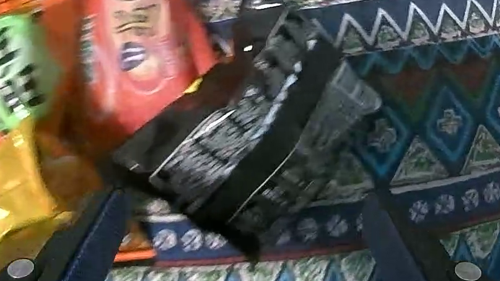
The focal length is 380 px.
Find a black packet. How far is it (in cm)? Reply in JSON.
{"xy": [251, 145], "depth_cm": 14.3}
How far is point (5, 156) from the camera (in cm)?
12.1
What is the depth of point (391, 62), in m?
0.188
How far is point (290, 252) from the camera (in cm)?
17.5
